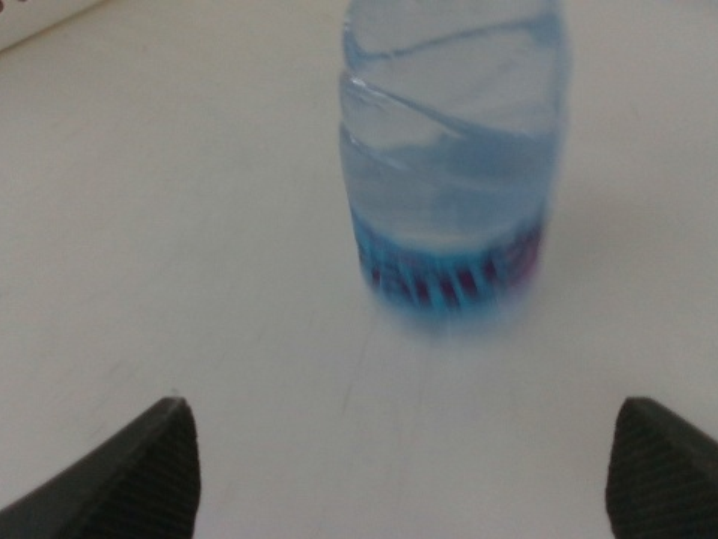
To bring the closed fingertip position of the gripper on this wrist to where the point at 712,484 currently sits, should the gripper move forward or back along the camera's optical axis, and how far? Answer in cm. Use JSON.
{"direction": "back", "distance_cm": 3.3}

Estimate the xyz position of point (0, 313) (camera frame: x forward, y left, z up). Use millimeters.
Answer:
(284, 148, -18)

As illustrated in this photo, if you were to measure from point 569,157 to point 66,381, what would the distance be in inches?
9.10

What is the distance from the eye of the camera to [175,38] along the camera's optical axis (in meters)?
0.39

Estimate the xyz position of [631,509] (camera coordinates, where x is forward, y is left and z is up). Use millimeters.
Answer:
(109, -44, -39)

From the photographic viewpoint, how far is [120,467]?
0.09 metres

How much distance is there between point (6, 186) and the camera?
32.7 centimetres

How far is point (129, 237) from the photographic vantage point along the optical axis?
0.30 meters

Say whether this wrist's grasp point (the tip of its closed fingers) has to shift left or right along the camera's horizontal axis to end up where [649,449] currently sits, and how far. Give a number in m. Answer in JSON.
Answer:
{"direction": "right", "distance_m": 0.036}

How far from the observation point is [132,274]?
0.953ft

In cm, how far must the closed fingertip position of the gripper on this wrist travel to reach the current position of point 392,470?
11.7

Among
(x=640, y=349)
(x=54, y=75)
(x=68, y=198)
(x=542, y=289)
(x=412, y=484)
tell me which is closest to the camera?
(x=412, y=484)

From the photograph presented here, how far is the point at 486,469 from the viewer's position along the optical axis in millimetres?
230

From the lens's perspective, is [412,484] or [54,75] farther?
[54,75]

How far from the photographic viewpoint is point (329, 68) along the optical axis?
362mm

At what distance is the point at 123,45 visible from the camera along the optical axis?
38.4 centimetres

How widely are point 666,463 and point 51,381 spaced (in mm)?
235

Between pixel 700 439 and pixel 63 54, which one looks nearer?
pixel 700 439

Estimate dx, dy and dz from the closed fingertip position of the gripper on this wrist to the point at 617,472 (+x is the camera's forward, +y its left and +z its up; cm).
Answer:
(-0.4, -3.5, -0.3)

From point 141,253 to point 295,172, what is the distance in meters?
0.08

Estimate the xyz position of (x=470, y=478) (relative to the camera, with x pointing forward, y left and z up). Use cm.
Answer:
(22.8, -3.8, -7.0)

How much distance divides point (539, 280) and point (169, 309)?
0.15 m

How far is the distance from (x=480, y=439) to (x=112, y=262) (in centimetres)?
17.1

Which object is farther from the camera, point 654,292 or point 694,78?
point 694,78

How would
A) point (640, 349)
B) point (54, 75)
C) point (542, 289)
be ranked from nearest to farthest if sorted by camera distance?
point (640, 349) → point (542, 289) → point (54, 75)

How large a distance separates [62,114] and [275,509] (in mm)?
240

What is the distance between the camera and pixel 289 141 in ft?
1.08
